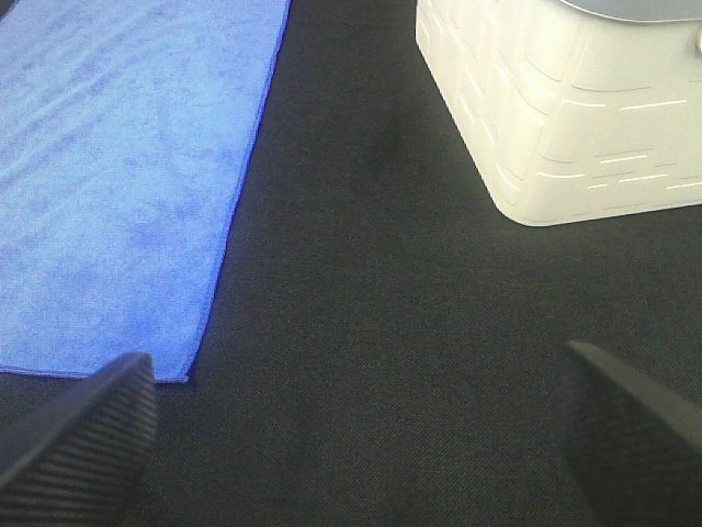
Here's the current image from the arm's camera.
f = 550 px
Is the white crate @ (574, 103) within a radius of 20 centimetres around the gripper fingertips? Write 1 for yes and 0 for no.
0
